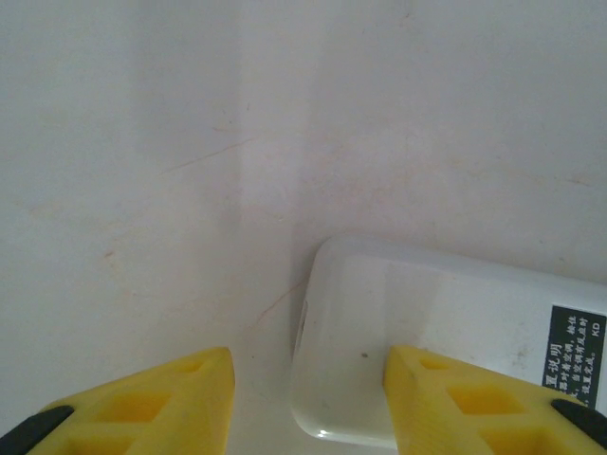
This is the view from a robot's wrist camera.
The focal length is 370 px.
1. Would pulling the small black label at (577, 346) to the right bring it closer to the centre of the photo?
no
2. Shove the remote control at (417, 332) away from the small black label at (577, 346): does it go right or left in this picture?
left
